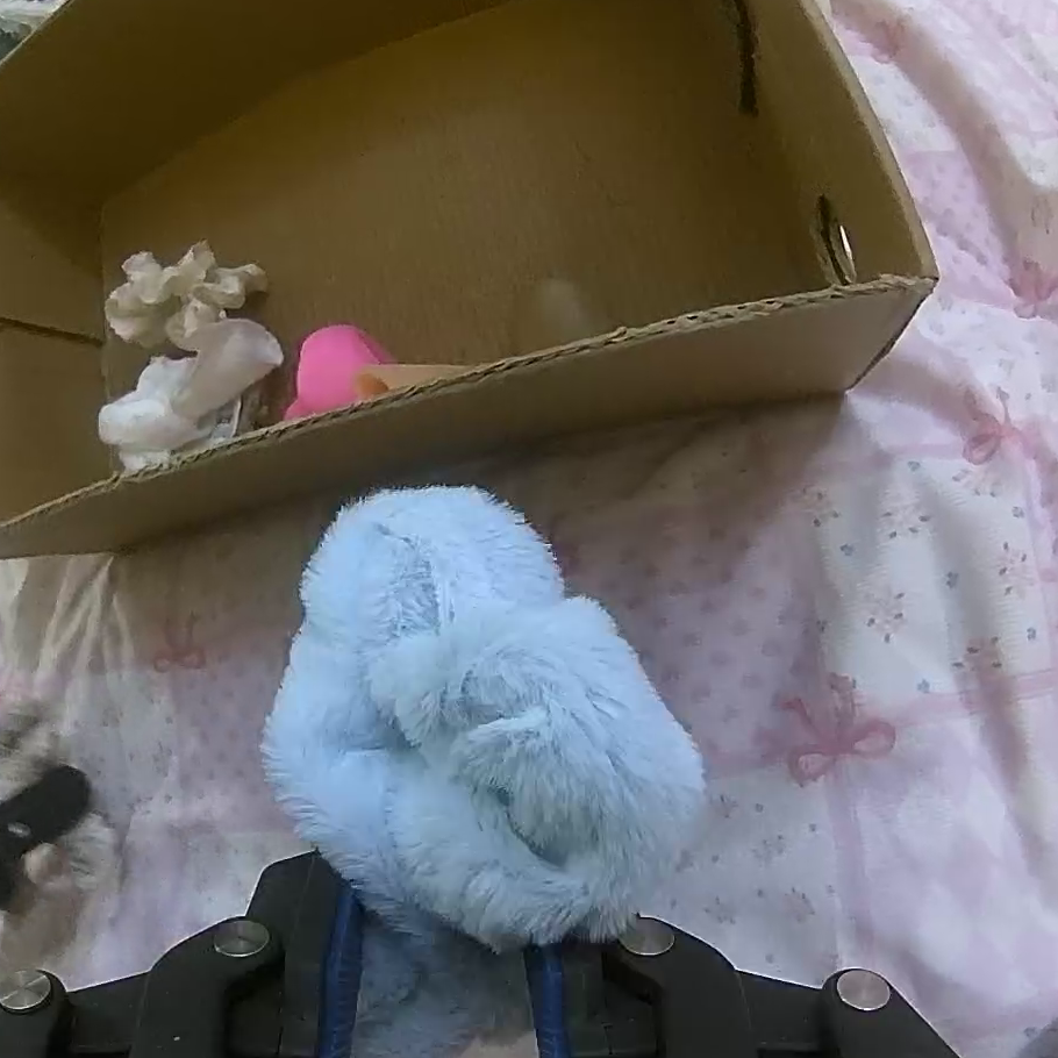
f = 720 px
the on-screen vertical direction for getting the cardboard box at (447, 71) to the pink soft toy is down
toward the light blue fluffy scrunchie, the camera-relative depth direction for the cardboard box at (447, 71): closer
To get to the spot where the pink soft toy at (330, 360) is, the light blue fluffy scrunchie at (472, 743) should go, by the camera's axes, 3 cm to the left, 9 cm up and 10 cm forward.
